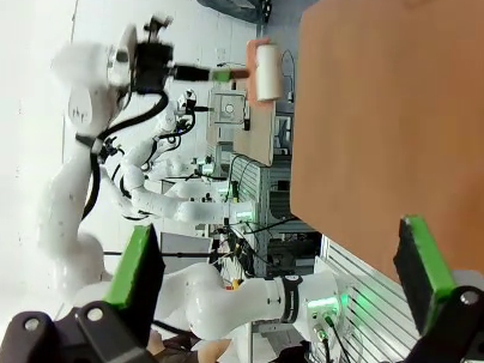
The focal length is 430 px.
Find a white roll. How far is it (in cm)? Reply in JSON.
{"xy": [268, 56], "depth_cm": 81.0}
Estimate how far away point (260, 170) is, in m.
1.984
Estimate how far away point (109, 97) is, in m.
0.805
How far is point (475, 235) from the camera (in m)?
0.517
